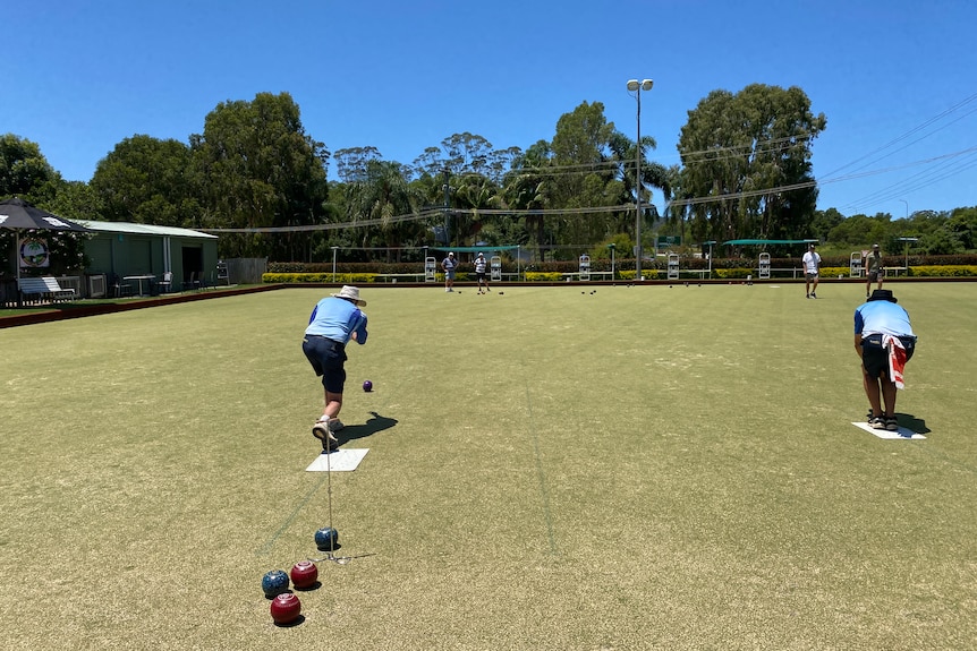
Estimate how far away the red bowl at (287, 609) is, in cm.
269.7
